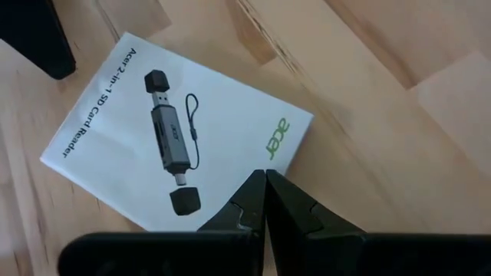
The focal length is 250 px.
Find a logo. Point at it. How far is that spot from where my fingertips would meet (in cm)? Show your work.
Where the fingertips would meet: at (270, 183), depth ~ 11.0 cm
Logo: at (278, 135), depth ~ 11.7 cm
Ahead = object depth - fingertip depth = 11.7 - 11.0 = 0.7 cm
Right of the fingertips ~ 0.5 cm
Down from the fingertips ~ -2.1 cm
Total distance = sqrt(ahead**2 + right**2 + down**2) = sqrt(0.7**2 + 0.5**2 + (-2.1)**2) = 2.3 cm
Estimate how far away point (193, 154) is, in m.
0.124
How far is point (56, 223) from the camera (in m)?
0.137
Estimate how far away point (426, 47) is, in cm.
13.3
